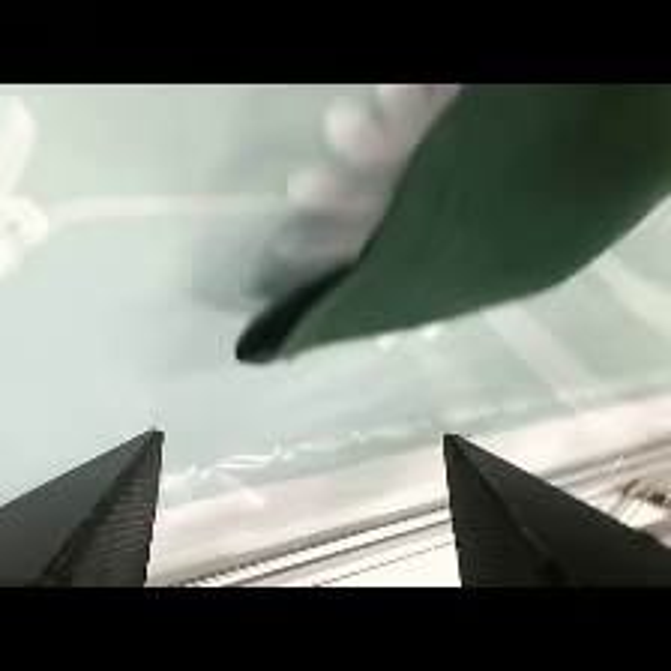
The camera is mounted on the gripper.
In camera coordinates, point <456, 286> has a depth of 266 mm.
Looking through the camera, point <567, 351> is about 335 mm away.
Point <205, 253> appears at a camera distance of 204 mm.
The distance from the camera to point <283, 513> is 318 mm.
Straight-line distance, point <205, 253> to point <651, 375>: 291 mm.
